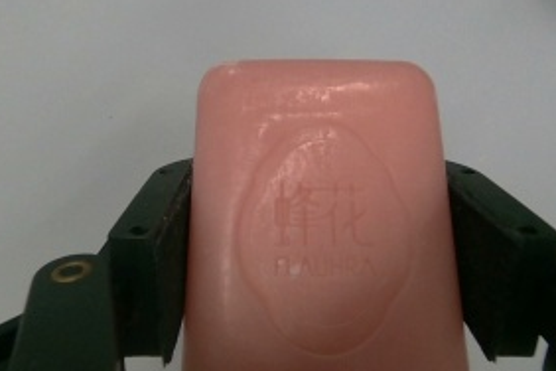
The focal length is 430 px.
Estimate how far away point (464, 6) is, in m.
0.185
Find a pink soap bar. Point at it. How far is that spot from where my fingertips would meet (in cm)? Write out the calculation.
Where the fingertips would meet: at (302, 194), depth: about 11.4 cm
Pink soap bar: at (322, 308), depth: about 7.4 cm
Ahead = object depth - fingertip depth = 7.4 - 11.4 = -4.0 cm
Right of the fingertips: about 0.0 cm
Down from the fingertips: about 1.7 cm
Total distance = sqrt(ahead^2 + right^2 + down^2) = sqrt((-4.0)^2 + 0.0^2 + 1.7^2) = 4.3 cm
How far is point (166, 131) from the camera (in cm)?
16.3
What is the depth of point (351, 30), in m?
0.180
